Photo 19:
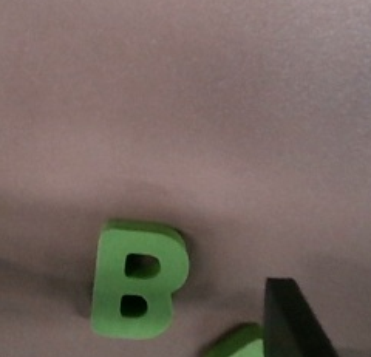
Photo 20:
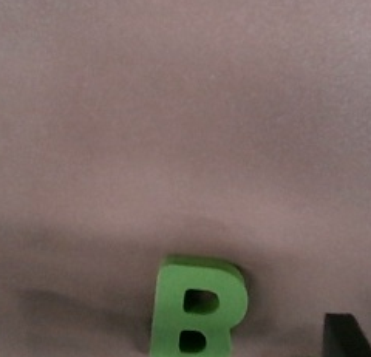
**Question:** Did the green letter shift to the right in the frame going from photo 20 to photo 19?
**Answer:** no

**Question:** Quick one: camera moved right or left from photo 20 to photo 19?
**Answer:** right

